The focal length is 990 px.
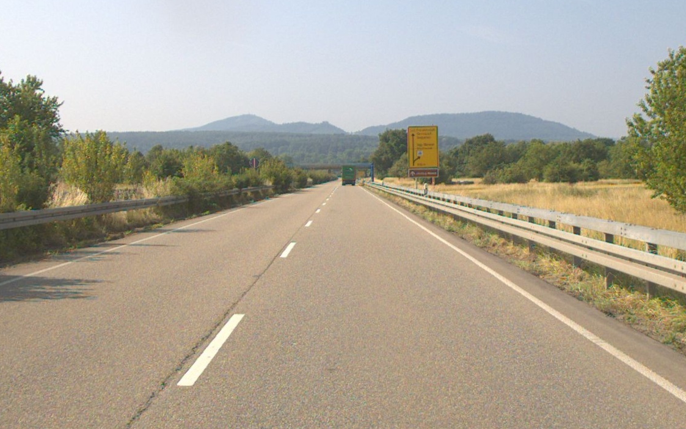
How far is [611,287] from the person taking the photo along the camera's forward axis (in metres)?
14.0

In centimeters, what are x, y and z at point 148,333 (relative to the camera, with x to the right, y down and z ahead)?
(-190, 111, 973)

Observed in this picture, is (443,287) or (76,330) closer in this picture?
(76,330)

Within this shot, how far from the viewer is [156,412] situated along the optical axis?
6636 mm

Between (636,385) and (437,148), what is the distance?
7119 centimetres

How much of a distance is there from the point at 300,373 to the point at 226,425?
1744 mm

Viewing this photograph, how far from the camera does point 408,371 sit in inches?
312

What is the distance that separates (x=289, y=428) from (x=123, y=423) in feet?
3.53

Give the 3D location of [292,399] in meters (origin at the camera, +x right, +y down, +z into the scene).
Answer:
(-0.35, 1.23, 6.92)

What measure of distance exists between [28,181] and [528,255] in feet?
35.8

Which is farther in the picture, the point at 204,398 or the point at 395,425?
the point at 204,398

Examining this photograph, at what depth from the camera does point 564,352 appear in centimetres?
877

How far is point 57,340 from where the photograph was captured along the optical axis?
9302 millimetres

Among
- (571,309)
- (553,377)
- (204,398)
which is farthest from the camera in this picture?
(571,309)

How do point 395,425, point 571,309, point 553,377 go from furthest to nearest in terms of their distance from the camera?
point 571,309
point 553,377
point 395,425

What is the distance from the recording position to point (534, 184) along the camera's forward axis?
2895 inches

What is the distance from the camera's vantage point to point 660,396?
6932 millimetres

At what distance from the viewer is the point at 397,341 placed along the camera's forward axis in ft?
30.7

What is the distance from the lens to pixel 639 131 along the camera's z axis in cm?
4025

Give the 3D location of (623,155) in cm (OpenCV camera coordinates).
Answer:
(1184, -237, 4132)

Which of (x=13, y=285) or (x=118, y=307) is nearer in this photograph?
(x=118, y=307)

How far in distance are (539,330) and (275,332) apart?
266 centimetres

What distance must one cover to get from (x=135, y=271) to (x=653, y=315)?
8.28 m
